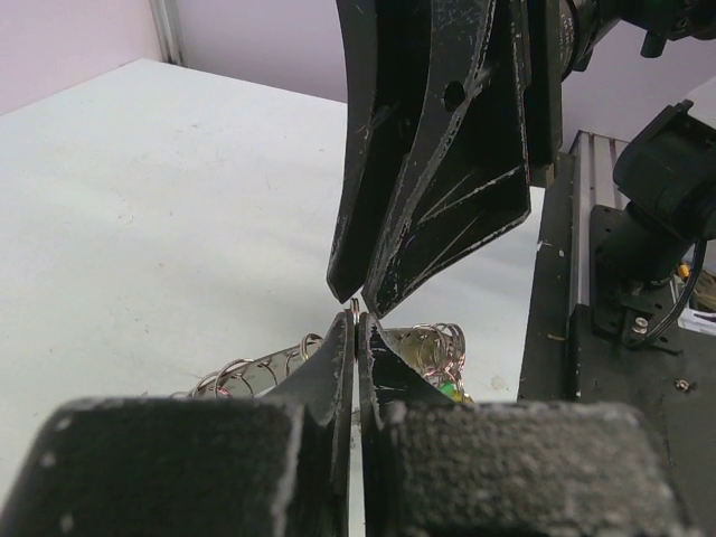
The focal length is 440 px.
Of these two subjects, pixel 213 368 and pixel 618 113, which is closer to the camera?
pixel 213 368

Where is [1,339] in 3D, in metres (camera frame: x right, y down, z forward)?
(-0.273, 0.051, 0.328)

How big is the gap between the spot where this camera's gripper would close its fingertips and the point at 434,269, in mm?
43

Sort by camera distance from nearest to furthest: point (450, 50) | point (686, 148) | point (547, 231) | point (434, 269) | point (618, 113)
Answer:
point (450, 50) < point (434, 269) < point (686, 148) < point (547, 231) < point (618, 113)

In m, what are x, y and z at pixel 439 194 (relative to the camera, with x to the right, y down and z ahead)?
(0.029, -0.029, 0.162)

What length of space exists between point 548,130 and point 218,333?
277 mm

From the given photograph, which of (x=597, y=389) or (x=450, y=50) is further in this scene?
(x=597, y=389)

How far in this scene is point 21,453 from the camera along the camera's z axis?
270 mm

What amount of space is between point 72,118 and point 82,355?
0.418 m

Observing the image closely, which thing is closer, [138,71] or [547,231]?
[547,231]

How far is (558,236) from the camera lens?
0.486 metres

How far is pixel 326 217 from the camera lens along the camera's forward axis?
0.462m

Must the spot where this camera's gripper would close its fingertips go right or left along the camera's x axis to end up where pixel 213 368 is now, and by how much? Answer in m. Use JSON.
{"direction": "left", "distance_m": 0.108}

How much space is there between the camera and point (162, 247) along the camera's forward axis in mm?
413

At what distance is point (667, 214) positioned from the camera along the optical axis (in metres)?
0.332

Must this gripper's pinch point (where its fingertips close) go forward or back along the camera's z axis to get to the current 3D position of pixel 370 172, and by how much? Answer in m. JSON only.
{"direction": "forward", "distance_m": 0.019}

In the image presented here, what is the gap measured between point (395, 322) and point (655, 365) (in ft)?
0.686

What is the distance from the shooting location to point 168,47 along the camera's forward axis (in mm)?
786

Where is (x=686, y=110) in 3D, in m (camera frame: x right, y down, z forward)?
(0.240, -0.119, 0.320)

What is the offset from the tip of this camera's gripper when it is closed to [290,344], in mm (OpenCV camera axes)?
(-54, 39, 193)

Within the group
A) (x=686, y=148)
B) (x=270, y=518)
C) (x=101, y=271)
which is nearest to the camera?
(x=270, y=518)

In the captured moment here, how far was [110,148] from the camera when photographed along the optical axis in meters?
0.535

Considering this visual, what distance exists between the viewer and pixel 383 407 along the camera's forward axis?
7.4 cm

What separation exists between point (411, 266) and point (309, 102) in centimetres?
57.1

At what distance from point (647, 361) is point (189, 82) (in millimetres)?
714

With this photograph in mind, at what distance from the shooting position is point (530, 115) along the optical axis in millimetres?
169

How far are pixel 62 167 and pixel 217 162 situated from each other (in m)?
0.175
